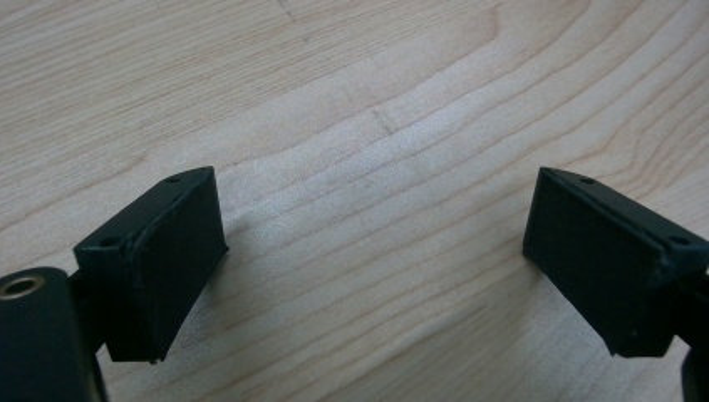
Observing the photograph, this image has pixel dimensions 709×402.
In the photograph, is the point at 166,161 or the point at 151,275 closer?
the point at 151,275

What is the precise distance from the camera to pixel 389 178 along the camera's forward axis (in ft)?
0.375

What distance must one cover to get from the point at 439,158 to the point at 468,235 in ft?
0.087

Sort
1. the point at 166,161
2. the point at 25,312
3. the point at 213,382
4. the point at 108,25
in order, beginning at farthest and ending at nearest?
1. the point at 108,25
2. the point at 166,161
3. the point at 213,382
4. the point at 25,312

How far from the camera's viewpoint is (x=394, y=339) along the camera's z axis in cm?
9.7

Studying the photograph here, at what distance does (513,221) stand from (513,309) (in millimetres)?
26

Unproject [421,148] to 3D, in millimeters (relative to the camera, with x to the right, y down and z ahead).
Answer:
(22, -17, 119)

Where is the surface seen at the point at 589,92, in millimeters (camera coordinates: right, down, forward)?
(84, -39, 130)

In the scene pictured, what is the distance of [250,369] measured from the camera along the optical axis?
0.093 meters

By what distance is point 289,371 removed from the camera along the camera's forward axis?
9.4 centimetres

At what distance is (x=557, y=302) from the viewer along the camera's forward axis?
0.102 meters

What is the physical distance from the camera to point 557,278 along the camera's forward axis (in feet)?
0.280

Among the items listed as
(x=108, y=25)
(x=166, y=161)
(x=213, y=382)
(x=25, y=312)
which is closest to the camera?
(x=25, y=312)

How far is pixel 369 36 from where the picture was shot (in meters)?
0.136

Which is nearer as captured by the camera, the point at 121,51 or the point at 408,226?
the point at 408,226

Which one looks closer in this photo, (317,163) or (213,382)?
(213,382)

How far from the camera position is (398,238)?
10.8cm

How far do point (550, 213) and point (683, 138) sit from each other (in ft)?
0.266

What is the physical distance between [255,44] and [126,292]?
0.334 ft

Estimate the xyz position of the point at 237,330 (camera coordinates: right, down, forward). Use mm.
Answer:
(-31, 35, 97)

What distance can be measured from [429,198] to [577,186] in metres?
0.043

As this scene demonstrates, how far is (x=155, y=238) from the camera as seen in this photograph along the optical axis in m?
0.066
